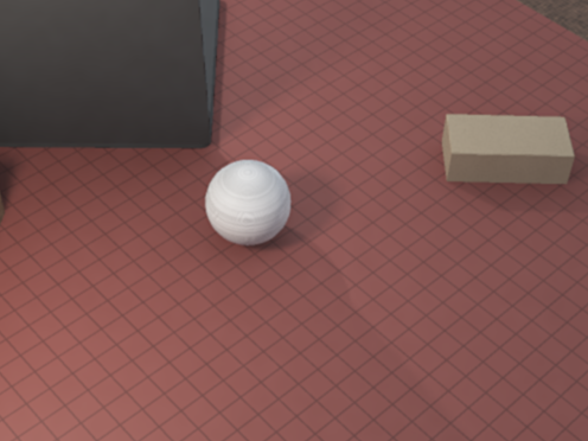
1. Quick check: how far is the ball @ (248, 202) from the box @ (506, 148)? Give it in centimeters. Reply in plain English.
Somewhere around 23.2 cm.
2. Quick check: how far is the spot at (197, 352) from the laptop @ (81, 61)? Give it in centimeters. Reply in plain English.
Somewhere around 23.9 cm.
3. Quick check: how far is the spot at (53, 11) from the spot at (523, 281)? Give it in centimeters. Reply in plain English.
Somewhere around 40.8 cm.
